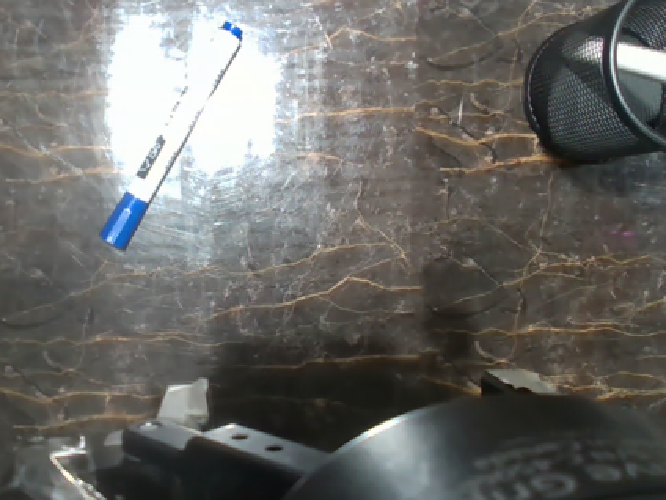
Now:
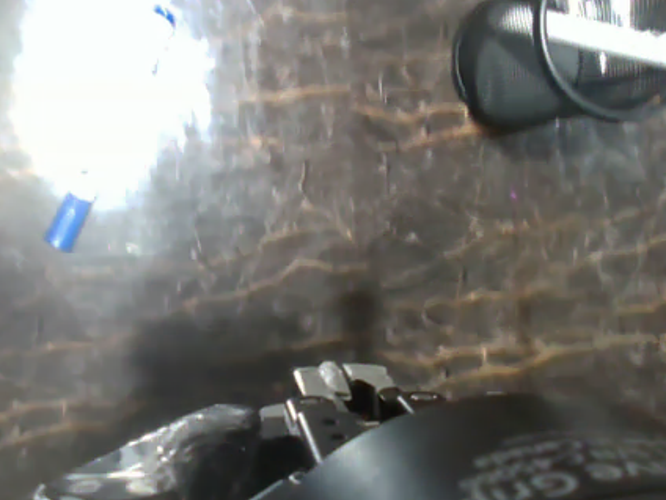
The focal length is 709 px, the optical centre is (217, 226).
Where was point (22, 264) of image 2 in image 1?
[79, 258]
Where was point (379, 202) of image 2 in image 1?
[437, 224]
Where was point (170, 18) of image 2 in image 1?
[238, 33]
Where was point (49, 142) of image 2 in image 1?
[113, 143]
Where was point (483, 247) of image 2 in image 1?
[545, 279]
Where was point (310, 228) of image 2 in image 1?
[363, 245]
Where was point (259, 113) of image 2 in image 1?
[320, 129]
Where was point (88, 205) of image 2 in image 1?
[144, 206]
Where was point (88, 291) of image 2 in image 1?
[139, 290]
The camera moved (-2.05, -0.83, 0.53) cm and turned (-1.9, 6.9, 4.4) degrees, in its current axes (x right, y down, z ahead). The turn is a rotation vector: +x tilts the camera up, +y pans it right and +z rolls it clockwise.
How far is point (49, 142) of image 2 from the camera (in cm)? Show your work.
Same point in image 1: (113, 143)
Lens distortion: small
Corrected for the turn = (113, 143) rotated by (1.9, -6.9, -4.4) degrees = (16, 128)
Parallax in x = 16 - 49 = -33 px
Pixels from centre = 16 - 217 = -201 px
Depth = (focal length * move right - pixels from centre * move ahead) / parallax = (709 * (-2.05) - (-201) * 0.53) / (-33) = (-1453.45 - (-106.53)) / (-33) = -1346.92 / (-33) = 40.8 cm
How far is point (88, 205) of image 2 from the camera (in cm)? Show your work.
Same point in image 1: (144, 206)
Lens distortion: small
Corrected for the turn = (144, 206) rotated by (1.9, -6.9, -4.4) degrees = (54, 191)
Parallax in x = 54 - 88 = -34 px
Pixels from centre = 54 - 217 = -163 px
Depth = (focal length * move right - pixels from centre * move ahead) / parallax = (709 * (-2.05) - (-163) * 0.53) / (-34) = (-1453.45 - (-86.39)) / (-34) = -1367.06 / (-34) = 40.2 cm
